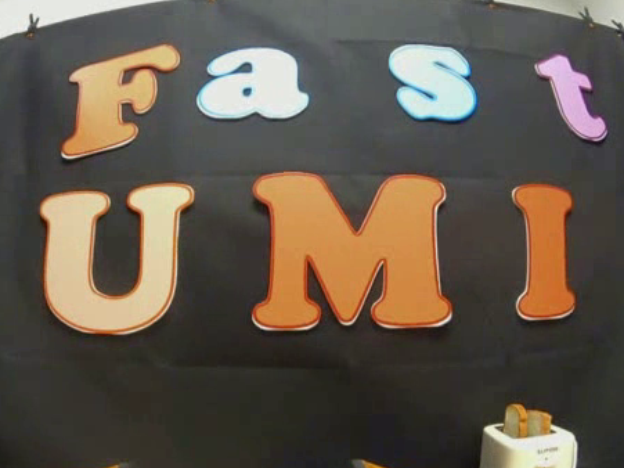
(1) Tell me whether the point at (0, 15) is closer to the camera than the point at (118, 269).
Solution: No.
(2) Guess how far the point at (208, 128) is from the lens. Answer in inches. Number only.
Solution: 36.4
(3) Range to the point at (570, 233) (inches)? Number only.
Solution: 34.2
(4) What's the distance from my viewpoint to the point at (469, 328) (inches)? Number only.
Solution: 31.3
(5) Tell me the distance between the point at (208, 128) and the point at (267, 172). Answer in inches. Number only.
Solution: 7.4
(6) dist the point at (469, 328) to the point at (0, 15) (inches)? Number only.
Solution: 72.8
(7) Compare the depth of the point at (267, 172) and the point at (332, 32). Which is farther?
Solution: point at (332, 32)
